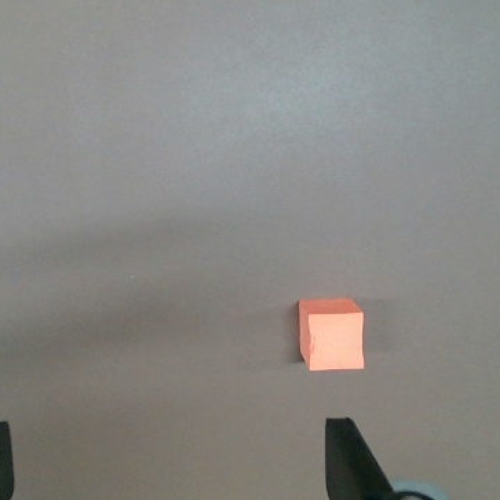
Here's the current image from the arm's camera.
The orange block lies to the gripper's right.
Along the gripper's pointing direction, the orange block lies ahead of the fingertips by 39 centimeters.
